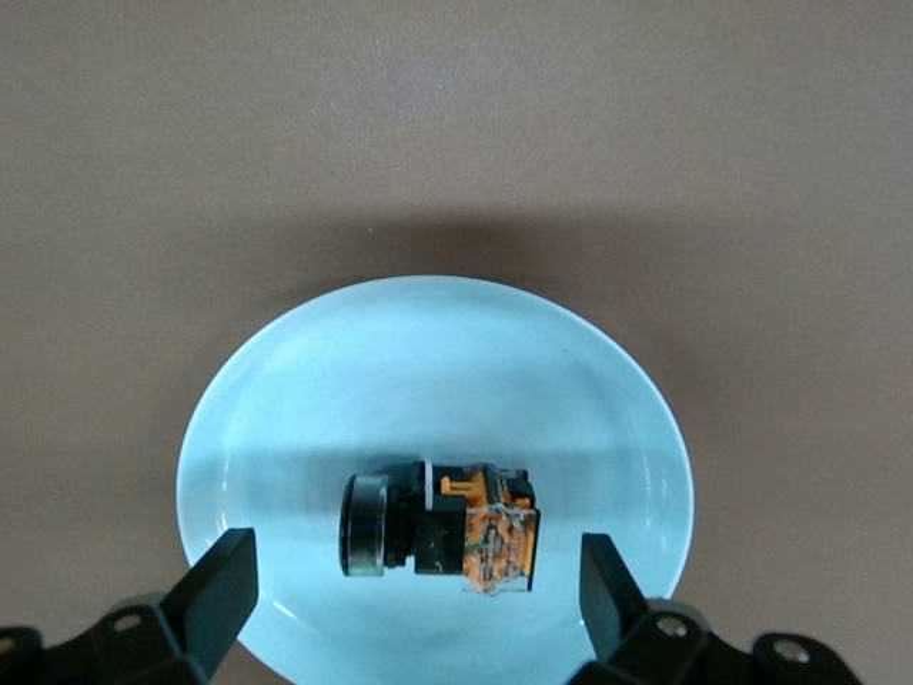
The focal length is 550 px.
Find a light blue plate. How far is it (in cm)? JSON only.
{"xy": [445, 370], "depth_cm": 19.9}
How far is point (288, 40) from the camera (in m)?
0.17
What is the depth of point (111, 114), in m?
0.18
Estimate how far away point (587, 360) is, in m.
0.19
